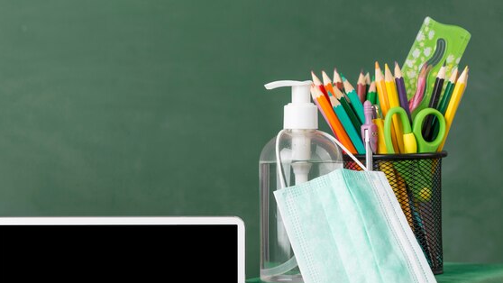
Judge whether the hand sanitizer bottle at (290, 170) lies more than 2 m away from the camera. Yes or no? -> no
